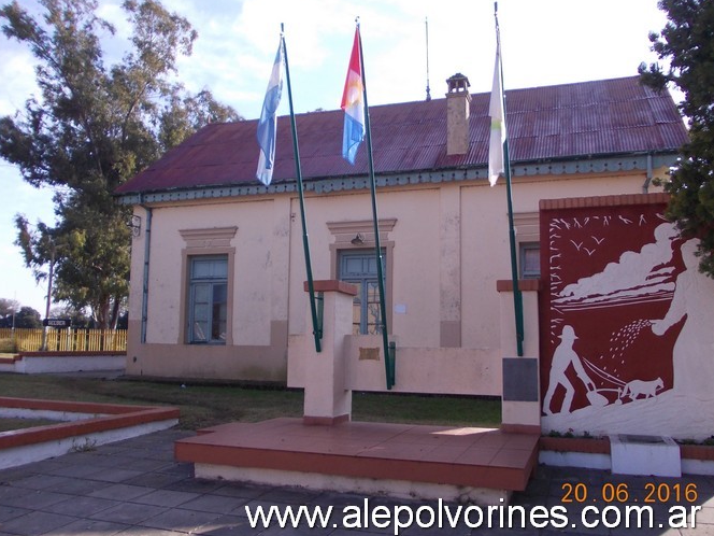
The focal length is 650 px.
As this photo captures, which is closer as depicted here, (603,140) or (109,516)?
(109,516)

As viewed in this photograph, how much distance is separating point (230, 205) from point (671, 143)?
10.1 m

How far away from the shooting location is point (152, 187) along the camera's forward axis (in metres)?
17.3

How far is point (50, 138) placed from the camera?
27622 mm

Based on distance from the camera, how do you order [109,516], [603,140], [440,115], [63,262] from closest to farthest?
[109,516]
[603,140]
[440,115]
[63,262]

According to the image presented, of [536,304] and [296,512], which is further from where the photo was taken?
[536,304]

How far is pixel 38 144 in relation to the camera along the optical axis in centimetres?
2751

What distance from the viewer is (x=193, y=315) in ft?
55.2

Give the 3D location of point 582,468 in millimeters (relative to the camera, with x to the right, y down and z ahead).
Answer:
(2344, 2087, 6757)

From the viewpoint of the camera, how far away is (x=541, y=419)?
728cm

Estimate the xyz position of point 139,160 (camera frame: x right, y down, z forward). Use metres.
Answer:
(-9.57, -4.70, 28.63)

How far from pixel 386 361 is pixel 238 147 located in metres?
12.5

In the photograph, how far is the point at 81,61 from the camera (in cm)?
2727

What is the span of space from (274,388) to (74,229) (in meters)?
15.0

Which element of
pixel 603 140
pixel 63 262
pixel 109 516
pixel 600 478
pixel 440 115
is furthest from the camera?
pixel 63 262

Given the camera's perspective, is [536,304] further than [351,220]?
No

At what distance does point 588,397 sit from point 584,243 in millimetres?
1725

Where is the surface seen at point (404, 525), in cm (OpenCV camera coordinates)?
(38, 202, 509)

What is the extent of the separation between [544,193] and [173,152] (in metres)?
11.4

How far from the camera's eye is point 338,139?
57.3 feet

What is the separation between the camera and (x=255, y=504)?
5668 millimetres

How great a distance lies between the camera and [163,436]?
886 centimetres

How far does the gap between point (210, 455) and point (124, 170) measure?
23.8 meters
